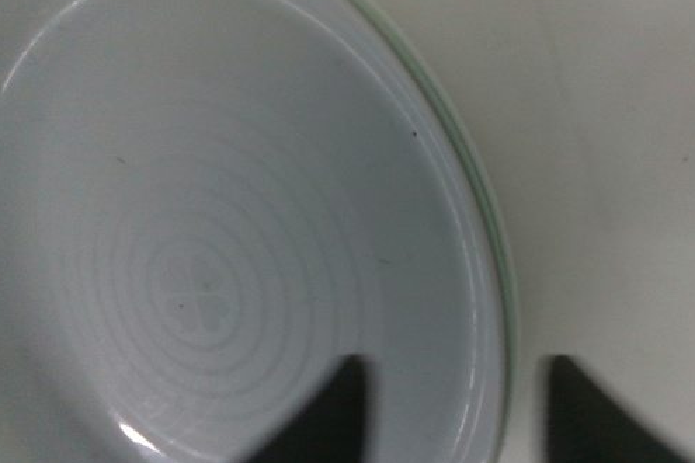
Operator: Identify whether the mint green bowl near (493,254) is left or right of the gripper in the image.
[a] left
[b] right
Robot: [b]
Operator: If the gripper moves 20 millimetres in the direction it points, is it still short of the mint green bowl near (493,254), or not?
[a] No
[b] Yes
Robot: [b]
